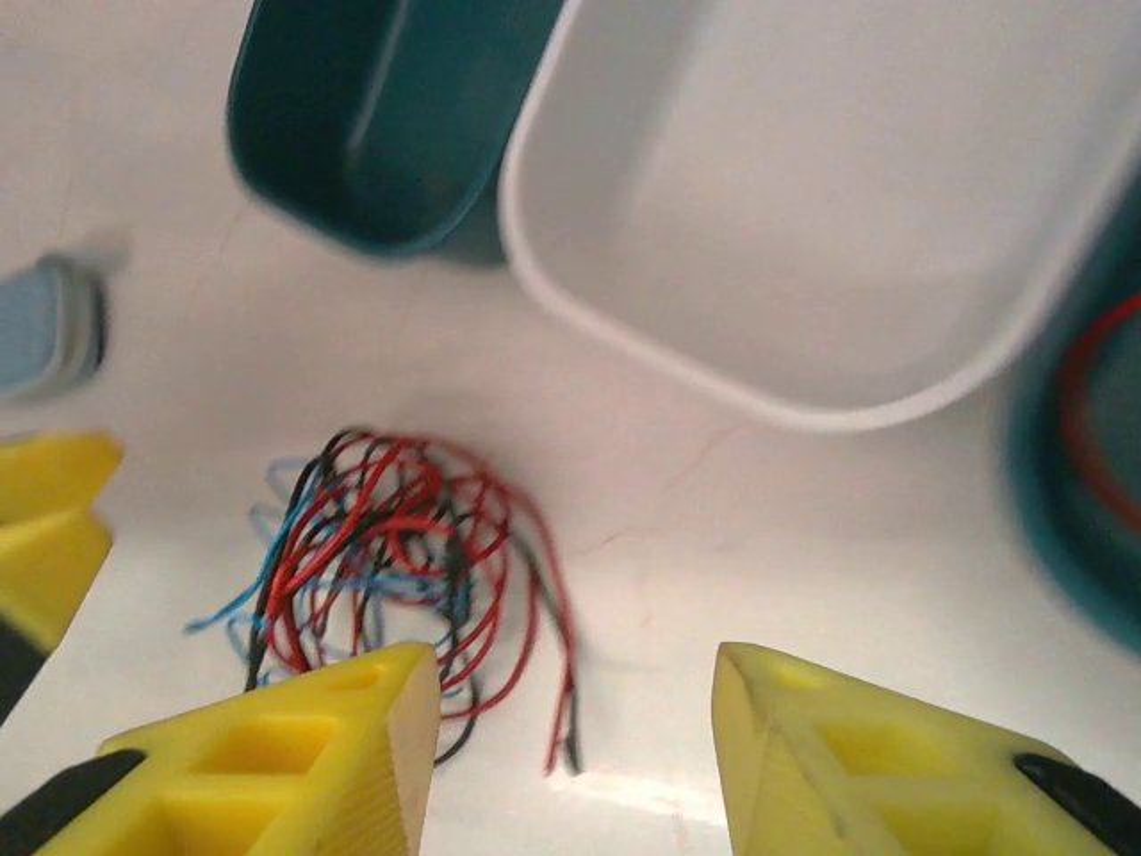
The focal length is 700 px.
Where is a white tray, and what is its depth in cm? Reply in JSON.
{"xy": [822, 205], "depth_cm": 24.0}
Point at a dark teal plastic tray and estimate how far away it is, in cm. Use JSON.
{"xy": [375, 107], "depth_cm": 35.1}
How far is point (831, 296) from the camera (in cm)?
23.8
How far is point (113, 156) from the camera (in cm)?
48.7
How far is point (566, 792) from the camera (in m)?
0.285
